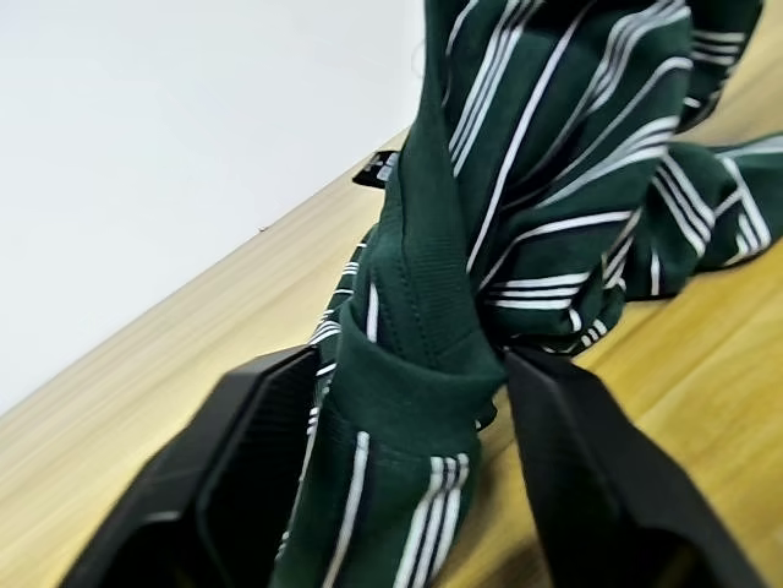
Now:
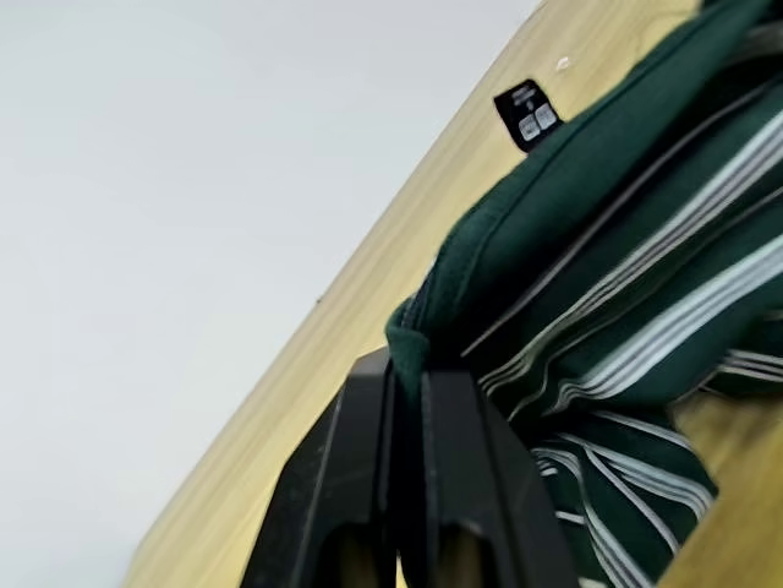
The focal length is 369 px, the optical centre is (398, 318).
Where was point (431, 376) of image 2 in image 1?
on the gripper
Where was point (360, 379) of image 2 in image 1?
on the gripper
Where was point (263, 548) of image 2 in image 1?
on the gripper
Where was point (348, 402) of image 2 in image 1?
on the gripper
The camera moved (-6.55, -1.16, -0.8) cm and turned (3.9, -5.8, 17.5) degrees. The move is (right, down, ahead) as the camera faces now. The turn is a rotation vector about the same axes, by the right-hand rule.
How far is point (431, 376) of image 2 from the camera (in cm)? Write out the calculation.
Match in image 1: it moves with the camera, so can't triangulate
Depth ≈ 7.0 cm
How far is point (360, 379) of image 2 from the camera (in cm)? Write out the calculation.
Match in image 1: it moves with the camera, so can't triangulate
Depth ≈ 7.3 cm
